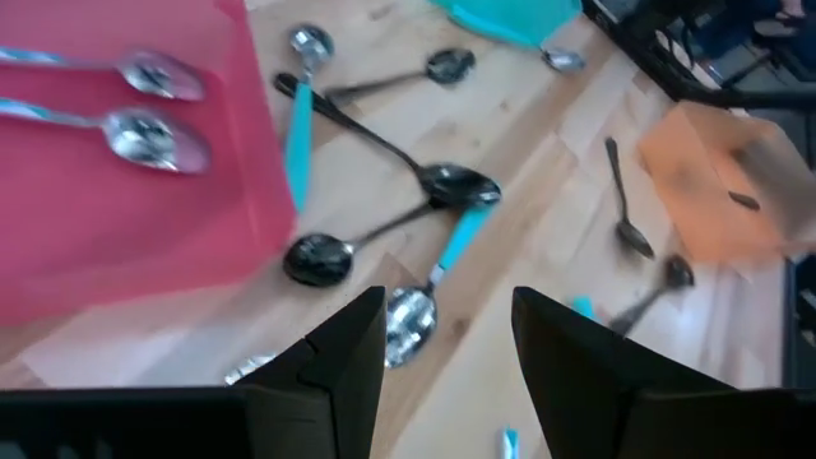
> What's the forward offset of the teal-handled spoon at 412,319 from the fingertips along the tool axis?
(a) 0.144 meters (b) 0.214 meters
(a)
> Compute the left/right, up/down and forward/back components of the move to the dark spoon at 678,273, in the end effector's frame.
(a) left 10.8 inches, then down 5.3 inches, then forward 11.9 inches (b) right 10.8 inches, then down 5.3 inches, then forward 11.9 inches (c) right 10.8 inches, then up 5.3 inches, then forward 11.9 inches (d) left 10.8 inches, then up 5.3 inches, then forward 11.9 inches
(b)
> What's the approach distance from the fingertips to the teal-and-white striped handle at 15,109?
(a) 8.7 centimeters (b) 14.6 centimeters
(b)
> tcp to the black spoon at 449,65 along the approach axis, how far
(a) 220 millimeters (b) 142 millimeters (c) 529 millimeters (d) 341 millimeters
(d)
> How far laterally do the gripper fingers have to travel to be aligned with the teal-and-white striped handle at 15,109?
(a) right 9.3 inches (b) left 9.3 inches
(b)
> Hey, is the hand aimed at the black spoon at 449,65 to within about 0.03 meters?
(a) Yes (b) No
(b)
